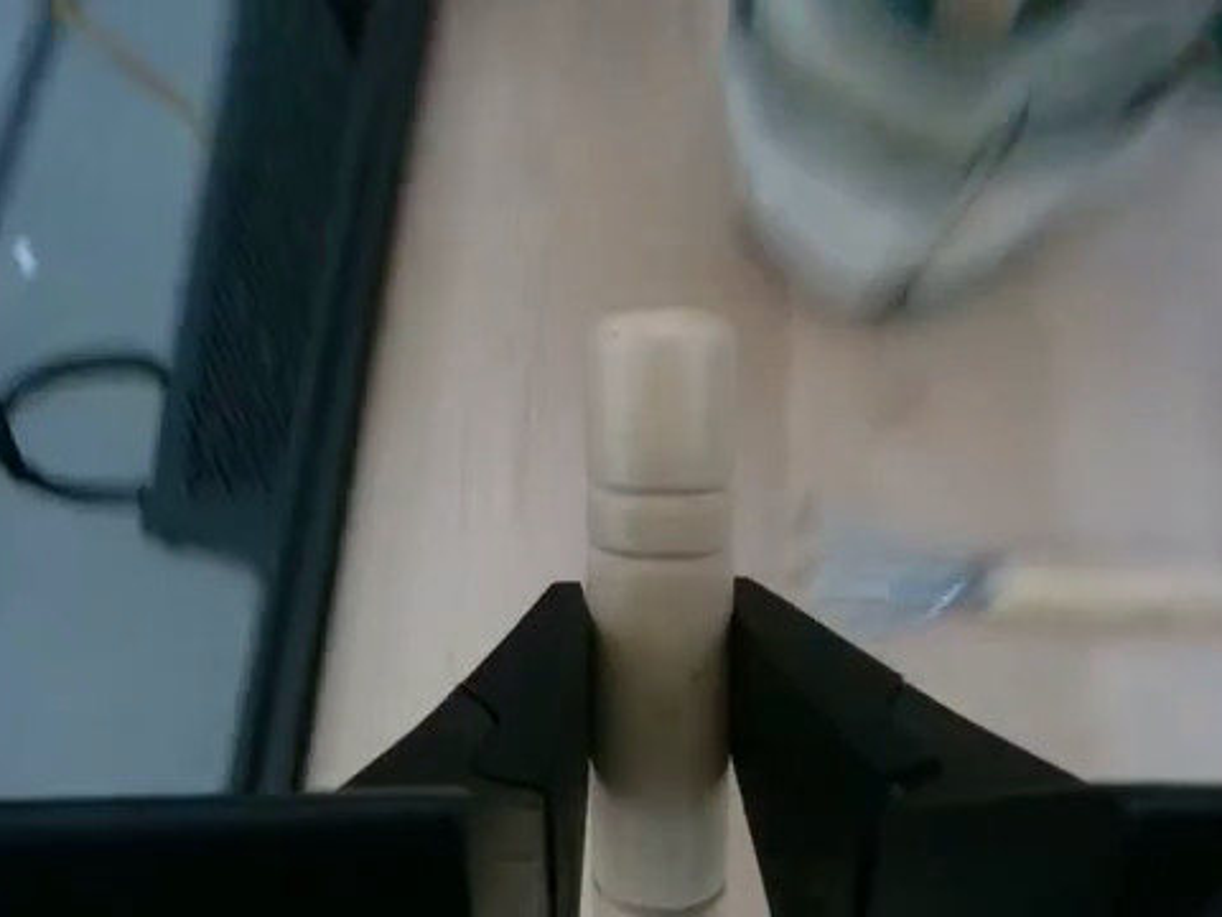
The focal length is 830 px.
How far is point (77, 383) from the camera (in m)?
1.296
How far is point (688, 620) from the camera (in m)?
0.089
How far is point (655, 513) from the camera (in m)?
0.088
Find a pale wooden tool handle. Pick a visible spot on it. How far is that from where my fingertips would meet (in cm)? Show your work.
Where the fingertips would meet: pixel (643, 611), depth ≈ 11.0 cm
Pale wooden tool handle: pixel (658, 584), depth ≈ 8.9 cm
Ahead = object depth − fingertip depth = 8.9 − 11.0 = -2.1 cm
Right of the fingertips ≈ 0.0 cm
Down from the fingertips ≈ -0.6 cm
Total distance = √(ahead² + right² + down²) = √((-2.1)² + 0.0² + (-0.6)²) = 2.2 cm
